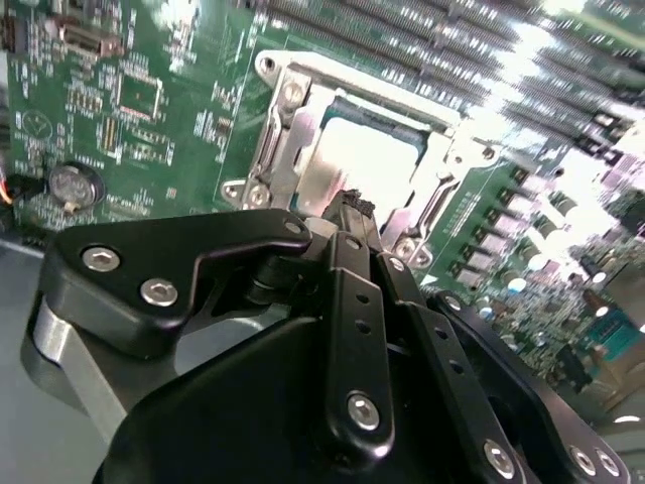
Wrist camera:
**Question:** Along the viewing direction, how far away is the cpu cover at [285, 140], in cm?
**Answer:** 15.7 centimeters

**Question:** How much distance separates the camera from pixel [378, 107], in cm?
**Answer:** 15.2 centimeters

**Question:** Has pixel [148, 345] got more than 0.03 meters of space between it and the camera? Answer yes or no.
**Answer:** yes

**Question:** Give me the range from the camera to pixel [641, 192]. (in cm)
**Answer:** 16.8 centimeters

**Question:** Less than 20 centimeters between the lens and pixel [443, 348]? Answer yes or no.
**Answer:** yes

